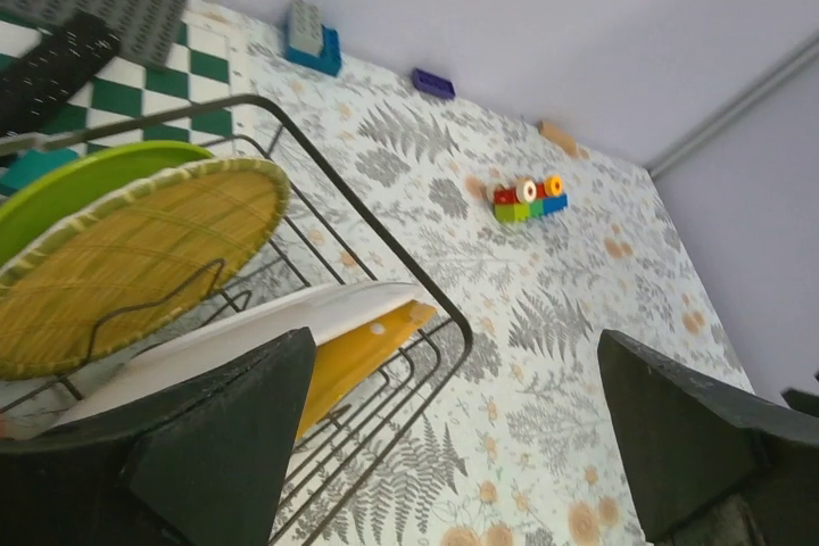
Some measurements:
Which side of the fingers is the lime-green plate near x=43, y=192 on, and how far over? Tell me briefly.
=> Around 18.3 cm to the left.
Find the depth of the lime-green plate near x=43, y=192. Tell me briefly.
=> About 21.5 cm.
